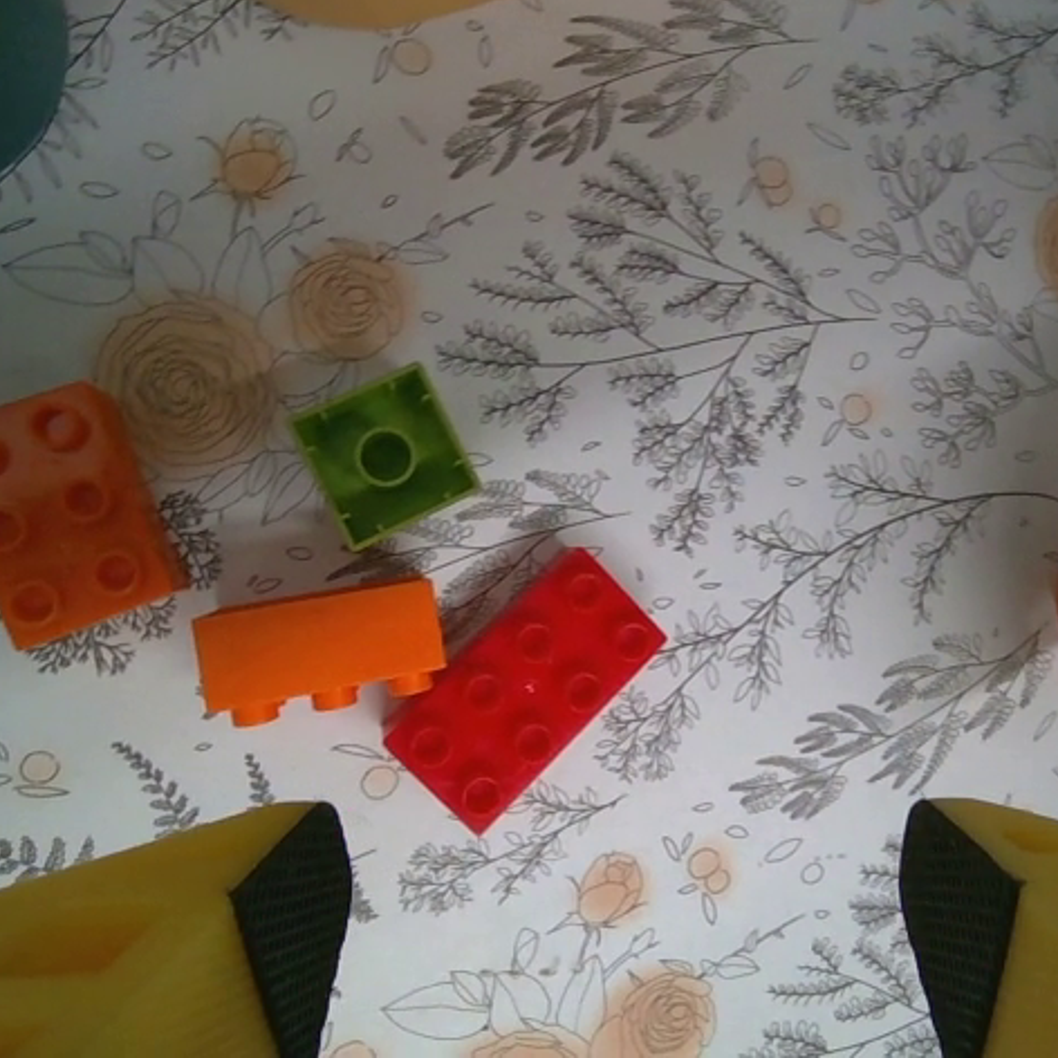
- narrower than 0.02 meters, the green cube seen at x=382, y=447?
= No.
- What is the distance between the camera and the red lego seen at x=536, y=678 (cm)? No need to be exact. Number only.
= 20
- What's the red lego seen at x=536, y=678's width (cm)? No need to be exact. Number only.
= 3
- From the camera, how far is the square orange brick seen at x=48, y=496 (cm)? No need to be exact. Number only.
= 18
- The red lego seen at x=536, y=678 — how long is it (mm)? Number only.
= 62
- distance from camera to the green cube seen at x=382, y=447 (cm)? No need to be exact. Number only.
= 19
